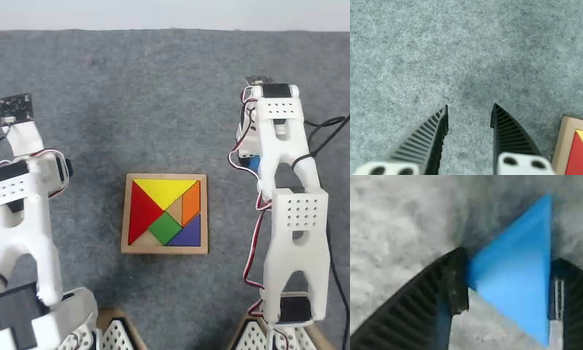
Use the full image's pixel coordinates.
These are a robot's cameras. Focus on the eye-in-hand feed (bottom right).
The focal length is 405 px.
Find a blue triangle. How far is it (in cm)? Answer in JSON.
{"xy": [518, 259], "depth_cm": 10.5}
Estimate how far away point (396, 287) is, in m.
0.126
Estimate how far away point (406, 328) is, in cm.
9.3
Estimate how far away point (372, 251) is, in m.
0.119
